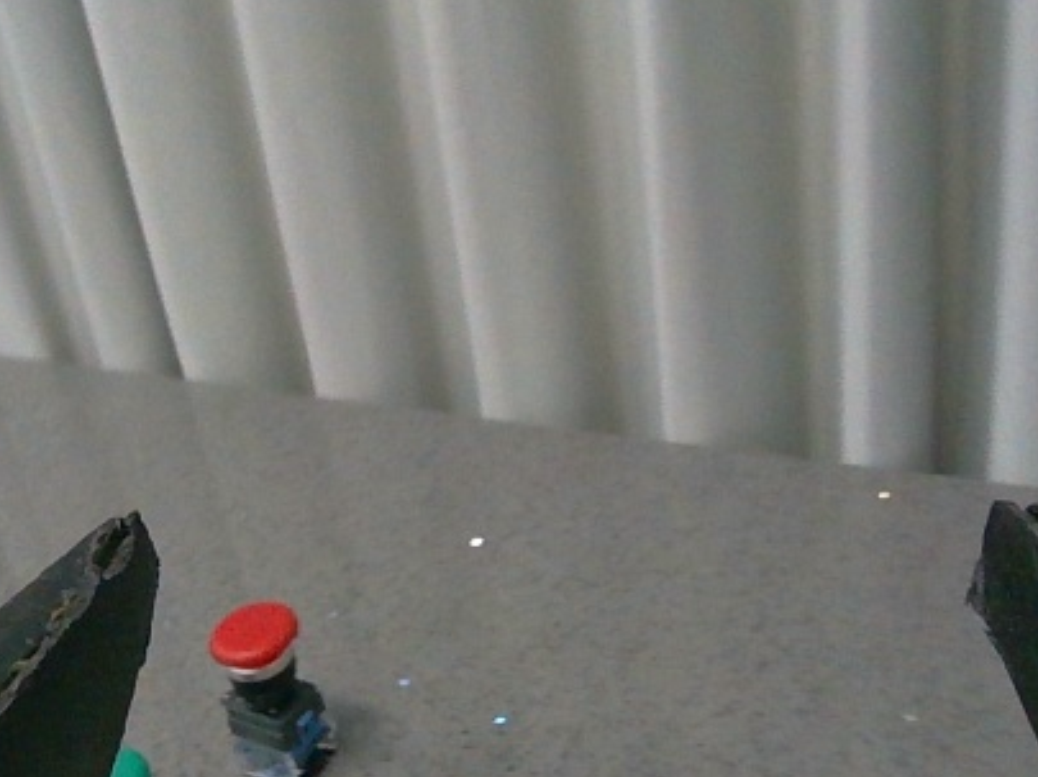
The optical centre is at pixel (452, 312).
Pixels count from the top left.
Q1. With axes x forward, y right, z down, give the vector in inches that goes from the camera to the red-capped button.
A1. (16.8, -3.2, 5.3)

